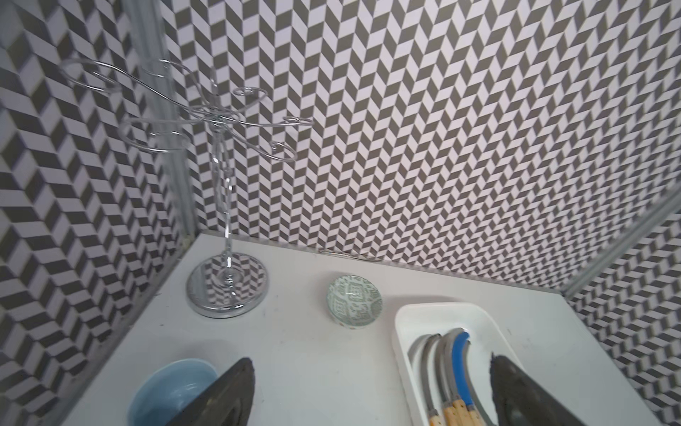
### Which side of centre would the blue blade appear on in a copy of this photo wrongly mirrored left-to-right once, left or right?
left

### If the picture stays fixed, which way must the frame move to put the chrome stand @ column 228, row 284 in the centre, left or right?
left

